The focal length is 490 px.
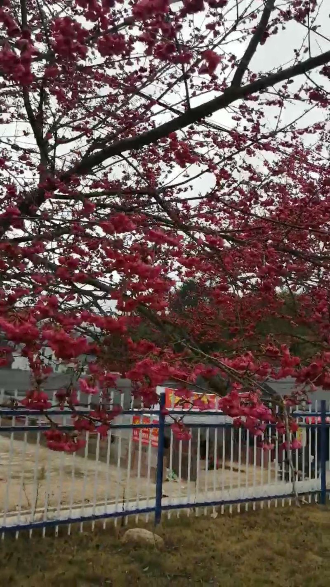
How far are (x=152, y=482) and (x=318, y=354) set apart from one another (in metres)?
5.04

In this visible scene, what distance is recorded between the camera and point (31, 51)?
2682 mm

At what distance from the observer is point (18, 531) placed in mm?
4973

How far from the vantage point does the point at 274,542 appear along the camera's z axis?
18.1 feet

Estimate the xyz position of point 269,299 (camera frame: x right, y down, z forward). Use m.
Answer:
(1.39, 0.07, 6.48)

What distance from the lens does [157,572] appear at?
14.8 feet

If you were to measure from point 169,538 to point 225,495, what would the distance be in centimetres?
154

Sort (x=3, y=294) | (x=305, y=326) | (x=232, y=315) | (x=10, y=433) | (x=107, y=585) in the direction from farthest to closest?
(x=232, y=315)
(x=305, y=326)
(x=10, y=433)
(x=107, y=585)
(x=3, y=294)

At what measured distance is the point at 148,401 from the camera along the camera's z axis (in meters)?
3.04

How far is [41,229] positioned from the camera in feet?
14.3

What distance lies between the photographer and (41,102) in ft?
16.9

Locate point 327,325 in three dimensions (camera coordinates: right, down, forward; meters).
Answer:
(1.59, 0.31, 4.80)

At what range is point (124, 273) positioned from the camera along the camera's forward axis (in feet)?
9.05

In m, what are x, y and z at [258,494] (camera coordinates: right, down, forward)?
(1.33, 2.86, 6.97)

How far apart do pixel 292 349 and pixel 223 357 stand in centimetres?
973

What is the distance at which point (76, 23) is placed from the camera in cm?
278

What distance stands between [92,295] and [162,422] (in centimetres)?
275

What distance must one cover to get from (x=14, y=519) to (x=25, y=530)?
0.56 feet

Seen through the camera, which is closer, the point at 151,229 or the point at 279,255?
the point at 151,229

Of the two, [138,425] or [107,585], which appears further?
[138,425]

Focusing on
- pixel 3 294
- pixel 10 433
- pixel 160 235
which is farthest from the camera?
pixel 10 433

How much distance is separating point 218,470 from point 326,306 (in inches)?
192

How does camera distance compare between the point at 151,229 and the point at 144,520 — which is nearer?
the point at 151,229
